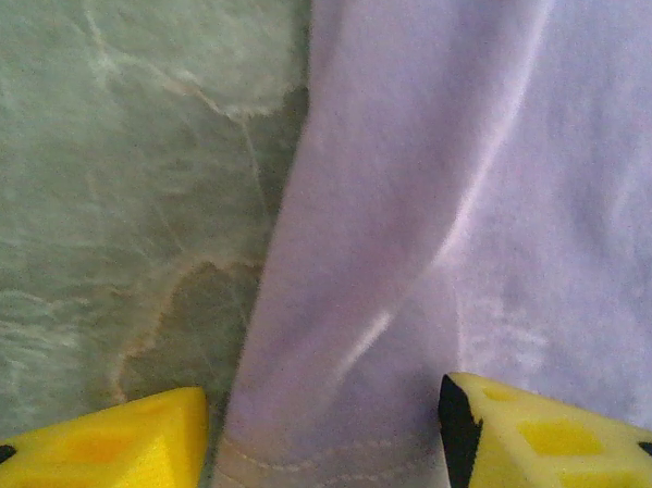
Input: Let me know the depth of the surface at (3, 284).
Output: 8.1 centimetres.
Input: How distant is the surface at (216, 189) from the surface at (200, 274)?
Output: 1.8 centimetres.
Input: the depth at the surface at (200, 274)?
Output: 9.1 centimetres.
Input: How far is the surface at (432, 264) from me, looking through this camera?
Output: 9.9 centimetres.
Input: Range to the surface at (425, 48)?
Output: 9.1 centimetres.
